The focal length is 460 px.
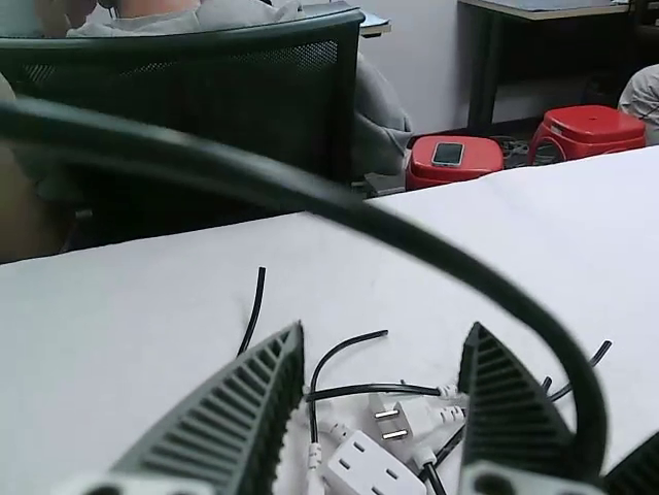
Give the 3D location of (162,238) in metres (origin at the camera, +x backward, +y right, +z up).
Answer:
(-0.485, -0.174, 0.009)

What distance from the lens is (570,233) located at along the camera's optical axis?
1.458ft

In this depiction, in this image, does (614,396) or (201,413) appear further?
(614,396)

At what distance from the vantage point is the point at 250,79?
0.56m

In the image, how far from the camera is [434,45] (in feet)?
7.71

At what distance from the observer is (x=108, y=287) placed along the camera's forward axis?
0.42 m

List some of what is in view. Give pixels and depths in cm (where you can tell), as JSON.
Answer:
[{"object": "loose two-prong plug", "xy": [407, 411], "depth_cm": 26.2}, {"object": "white outlet socket", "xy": [360, 468], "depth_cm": 24.1}, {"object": "mesh chair", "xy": [206, 93]}]

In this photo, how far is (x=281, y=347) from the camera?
0.359 ft

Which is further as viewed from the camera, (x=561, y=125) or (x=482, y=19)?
(x=482, y=19)

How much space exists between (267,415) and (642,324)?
349 mm

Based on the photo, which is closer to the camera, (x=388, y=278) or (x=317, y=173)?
(x=388, y=278)

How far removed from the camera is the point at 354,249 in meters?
0.45

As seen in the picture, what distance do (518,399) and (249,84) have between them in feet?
1.78

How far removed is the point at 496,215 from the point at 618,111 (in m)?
2.07

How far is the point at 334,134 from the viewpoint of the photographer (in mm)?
661

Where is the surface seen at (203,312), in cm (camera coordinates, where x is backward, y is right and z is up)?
(-38.5, -10.4, -5.4)

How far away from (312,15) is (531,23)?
216.1 centimetres

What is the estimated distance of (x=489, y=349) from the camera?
0.354 feet
